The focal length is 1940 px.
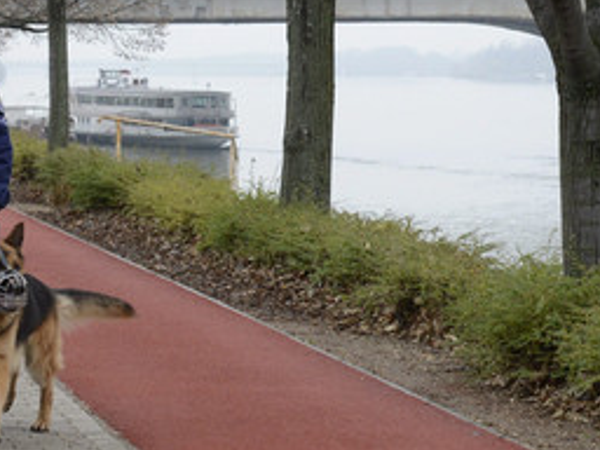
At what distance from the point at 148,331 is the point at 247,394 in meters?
2.95

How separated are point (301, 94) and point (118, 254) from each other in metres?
2.78

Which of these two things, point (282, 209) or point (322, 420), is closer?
point (322, 420)

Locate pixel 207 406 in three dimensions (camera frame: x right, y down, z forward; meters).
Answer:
(-0.52, 1.02, 10.96)

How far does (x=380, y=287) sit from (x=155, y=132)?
1890 inches

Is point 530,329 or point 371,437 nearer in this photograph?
point 371,437

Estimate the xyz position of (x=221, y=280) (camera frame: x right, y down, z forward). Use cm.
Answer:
(-74, 52, 1829)

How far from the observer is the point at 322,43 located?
20131 millimetres

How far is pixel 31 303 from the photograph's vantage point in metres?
9.10

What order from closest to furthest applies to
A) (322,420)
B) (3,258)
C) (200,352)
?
(3,258), (322,420), (200,352)

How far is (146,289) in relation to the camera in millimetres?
17275

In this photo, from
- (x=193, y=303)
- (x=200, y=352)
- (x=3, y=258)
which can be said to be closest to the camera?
(x=3, y=258)

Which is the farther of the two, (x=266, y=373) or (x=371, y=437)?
(x=266, y=373)

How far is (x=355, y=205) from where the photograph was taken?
1662 inches

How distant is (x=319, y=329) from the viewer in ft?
49.3

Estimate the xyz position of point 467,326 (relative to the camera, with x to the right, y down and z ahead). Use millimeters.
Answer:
(1090, 663, 12591)

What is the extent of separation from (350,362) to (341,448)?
135 inches

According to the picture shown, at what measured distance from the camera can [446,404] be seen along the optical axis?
1151 cm

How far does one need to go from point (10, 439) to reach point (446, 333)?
5.13m

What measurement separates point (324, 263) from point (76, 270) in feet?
11.5

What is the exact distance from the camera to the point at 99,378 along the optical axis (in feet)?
38.9

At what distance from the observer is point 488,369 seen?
12189 millimetres

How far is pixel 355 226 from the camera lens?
1749cm
